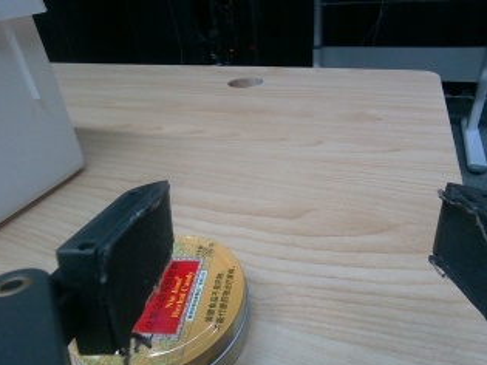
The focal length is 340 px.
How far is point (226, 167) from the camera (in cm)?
26.9
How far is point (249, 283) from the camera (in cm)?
16.9
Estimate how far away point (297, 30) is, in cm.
181.0
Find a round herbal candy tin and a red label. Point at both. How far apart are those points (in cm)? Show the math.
Round herbal candy tin: at (189, 327), depth ~ 12.3 cm
Red label: at (160, 320), depth ~ 12.6 cm
Offset across the image ~ 1.2 cm
Depth offset = 12.6 - 12.3 = 0.3 cm
Total distance = sqrt(offset across the image**2 + depth offset**2) = sqrt(1.2**2 + 0.3**2) = 1.2 cm
